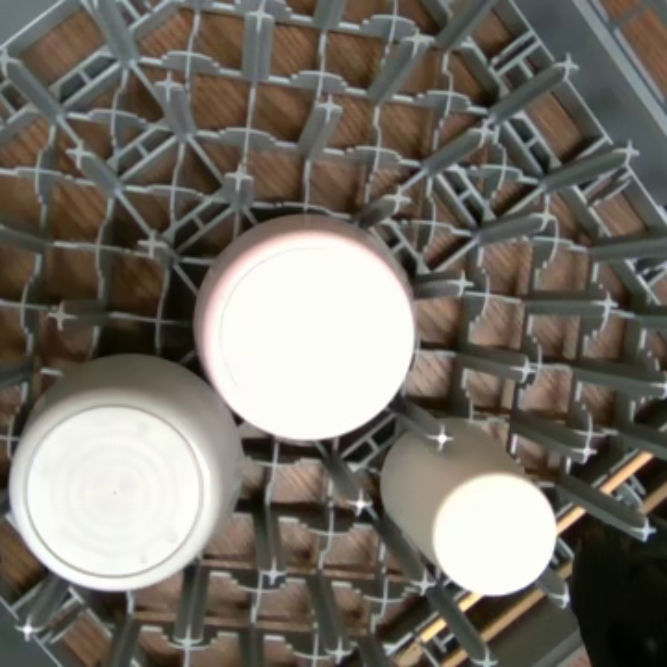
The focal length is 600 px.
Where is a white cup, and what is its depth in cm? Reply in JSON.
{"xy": [471, 504], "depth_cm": 27.2}
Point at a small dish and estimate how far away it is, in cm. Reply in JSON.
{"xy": [304, 328], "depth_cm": 27.7}
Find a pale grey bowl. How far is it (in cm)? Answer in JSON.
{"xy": [125, 471], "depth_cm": 27.8}
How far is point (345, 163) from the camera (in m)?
0.366
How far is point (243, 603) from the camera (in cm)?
37.7
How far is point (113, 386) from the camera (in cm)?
28.4
